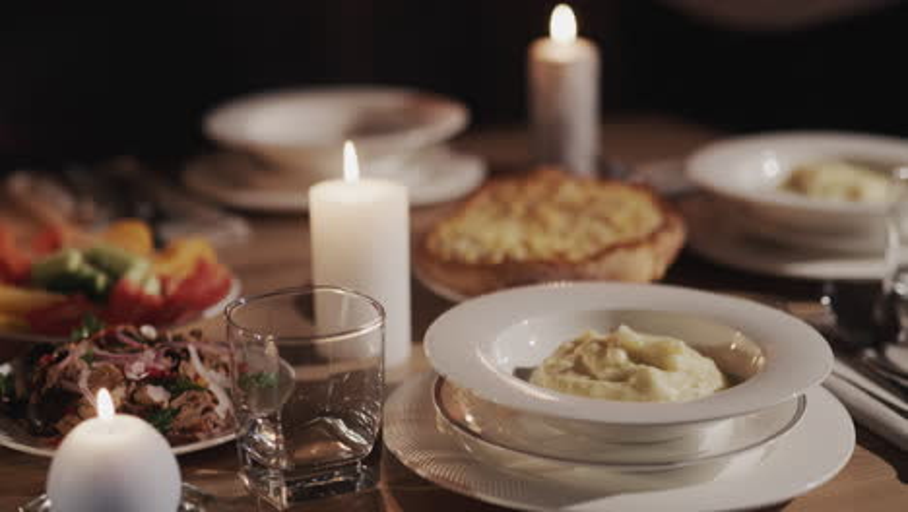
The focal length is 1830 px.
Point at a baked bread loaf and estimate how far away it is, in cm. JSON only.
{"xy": [551, 235], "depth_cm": 135.0}
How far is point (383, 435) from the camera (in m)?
1.068
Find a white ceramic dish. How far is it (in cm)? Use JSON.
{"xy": [600, 307], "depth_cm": 114.5}
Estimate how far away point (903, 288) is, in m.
1.306
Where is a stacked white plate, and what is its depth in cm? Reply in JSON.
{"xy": [319, 138], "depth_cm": 171.6}
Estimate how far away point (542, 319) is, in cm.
113.2
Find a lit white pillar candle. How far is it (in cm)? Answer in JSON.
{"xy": [365, 245], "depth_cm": 120.6}
